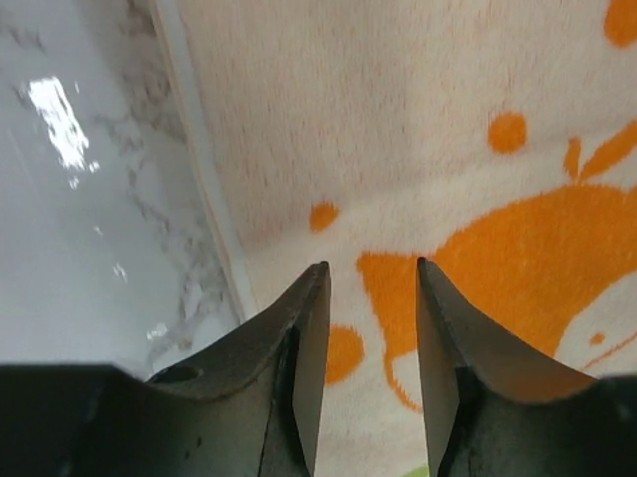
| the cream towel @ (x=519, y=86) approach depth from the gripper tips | 79 mm |
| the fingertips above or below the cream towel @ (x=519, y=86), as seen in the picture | Below |
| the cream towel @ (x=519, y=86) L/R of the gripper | Right |
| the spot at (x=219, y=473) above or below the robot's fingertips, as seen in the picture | Below |
